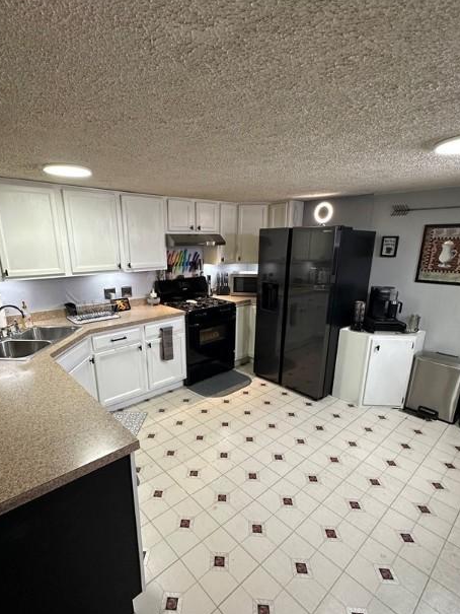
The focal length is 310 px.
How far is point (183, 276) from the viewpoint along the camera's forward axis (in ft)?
13.4

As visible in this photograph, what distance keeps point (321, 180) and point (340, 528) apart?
2.61 metres

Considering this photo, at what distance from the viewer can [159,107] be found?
1199 millimetres

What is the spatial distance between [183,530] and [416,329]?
9.44 feet

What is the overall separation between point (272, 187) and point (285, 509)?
270cm

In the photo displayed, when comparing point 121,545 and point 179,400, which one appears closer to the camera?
point 121,545

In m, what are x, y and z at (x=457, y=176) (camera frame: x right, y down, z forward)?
(1.74, -0.99, 2.58)

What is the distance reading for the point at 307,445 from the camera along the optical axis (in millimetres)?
2631

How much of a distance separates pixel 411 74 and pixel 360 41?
0.29 meters

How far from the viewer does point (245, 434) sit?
2.73 meters

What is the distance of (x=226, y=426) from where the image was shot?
2.83m

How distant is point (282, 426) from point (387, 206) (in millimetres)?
2619

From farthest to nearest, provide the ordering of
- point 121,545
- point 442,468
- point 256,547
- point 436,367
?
1. point 436,367
2. point 442,468
3. point 256,547
4. point 121,545

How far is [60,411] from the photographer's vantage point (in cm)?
133

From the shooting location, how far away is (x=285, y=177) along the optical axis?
8.40 ft

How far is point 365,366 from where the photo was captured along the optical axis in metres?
3.23

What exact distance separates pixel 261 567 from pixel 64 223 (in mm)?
2989

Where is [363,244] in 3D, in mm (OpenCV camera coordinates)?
(1392, -636, 3405)

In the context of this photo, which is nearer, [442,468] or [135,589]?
[135,589]

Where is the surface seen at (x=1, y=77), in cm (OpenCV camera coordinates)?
(-69, -69, 95)

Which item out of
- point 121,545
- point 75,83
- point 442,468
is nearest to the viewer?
point 75,83

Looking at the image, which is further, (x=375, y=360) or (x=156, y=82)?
(x=375, y=360)

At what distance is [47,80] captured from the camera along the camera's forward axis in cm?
97
